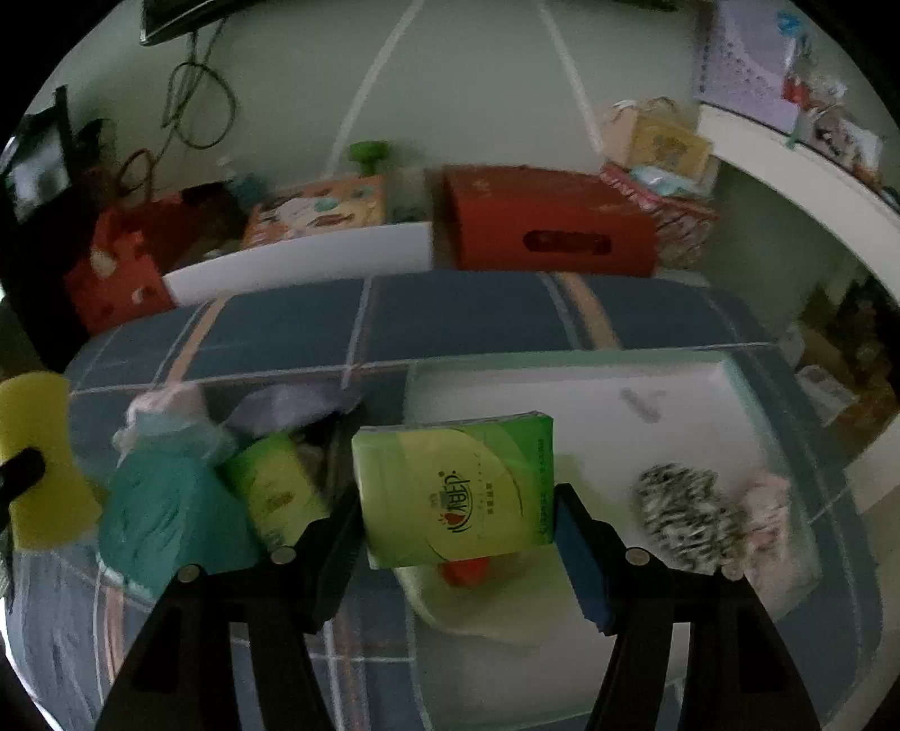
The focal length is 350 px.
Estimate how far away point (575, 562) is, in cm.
8.5
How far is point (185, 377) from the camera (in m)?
0.274
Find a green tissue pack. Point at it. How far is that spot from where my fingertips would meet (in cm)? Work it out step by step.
Where the fingertips would meet: pixel (458, 492), depth ≈ 12.9 cm
Green tissue pack: pixel (455, 489), depth ≈ 10.1 cm
Forward = object depth − fingertip depth = 10.1 − 12.9 = -2.8 cm
Right of the fingertips ≈ -0.1 cm
Down from the fingertips ≈ -0.9 cm
Straight-line distance = √(forward² + right² + down²) = √((-2.8)² + (-0.1)² + (-0.9)²) = 2.9 cm
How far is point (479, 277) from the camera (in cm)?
37.3
